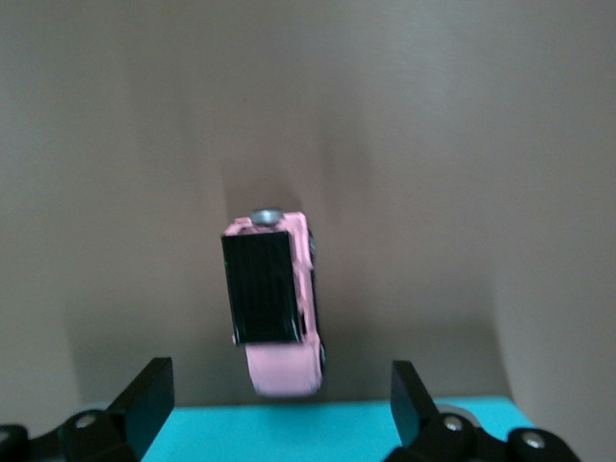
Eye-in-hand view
1. How far must the jaws travel forward to reach the level of the toy @ x=272, y=303, in millimeters? No need to be exact.
About 58 mm
2. gripper axis vs the toy @ x=272, y=303: inside 30 mm? Yes or no?
Yes
